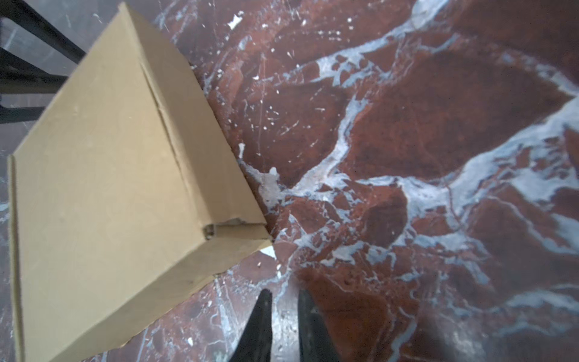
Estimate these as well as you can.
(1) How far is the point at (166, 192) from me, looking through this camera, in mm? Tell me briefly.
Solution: Looks like 91mm.
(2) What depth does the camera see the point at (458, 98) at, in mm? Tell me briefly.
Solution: Roughly 98mm.
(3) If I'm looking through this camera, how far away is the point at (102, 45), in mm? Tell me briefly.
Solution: 132mm, roughly.
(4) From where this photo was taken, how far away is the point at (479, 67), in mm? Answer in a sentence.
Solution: It's about 96mm away.
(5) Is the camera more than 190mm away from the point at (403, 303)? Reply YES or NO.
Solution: NO
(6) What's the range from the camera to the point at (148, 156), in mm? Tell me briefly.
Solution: 100mm.
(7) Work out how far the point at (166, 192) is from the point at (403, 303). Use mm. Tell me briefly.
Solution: ~118mm
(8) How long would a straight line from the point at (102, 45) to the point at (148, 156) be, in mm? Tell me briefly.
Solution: About 93mm.
